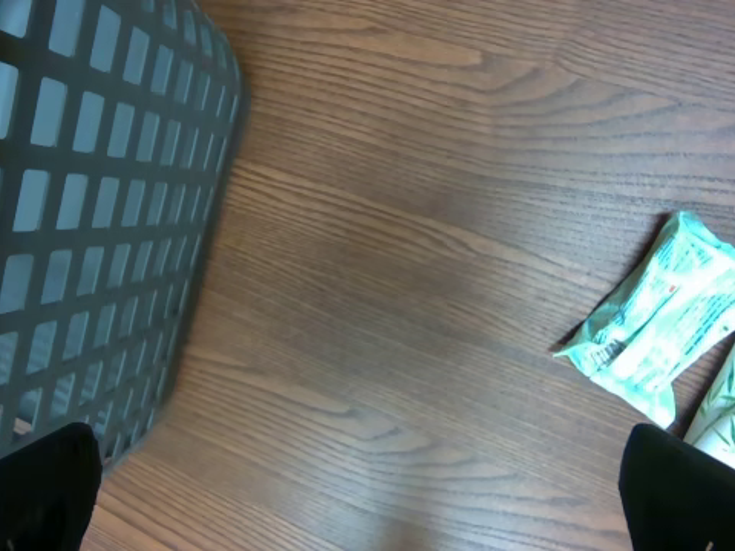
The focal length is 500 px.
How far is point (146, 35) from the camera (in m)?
0.23
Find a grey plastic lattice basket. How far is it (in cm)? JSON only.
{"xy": [71, 104], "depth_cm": 20.1}
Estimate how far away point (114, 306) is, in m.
0.29
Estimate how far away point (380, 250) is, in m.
0.38
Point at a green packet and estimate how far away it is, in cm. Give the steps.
Location: (697, 288)
Edges: (611, 391), (732, 246)
Apparent size = √((732 - 611)² + (391 - 246)²) = 189 px
Physical size ≈ 11.5 cm
Distance = focal length × physical size / apparent size = 500 × 11.5 / 189 = 30.4 cm
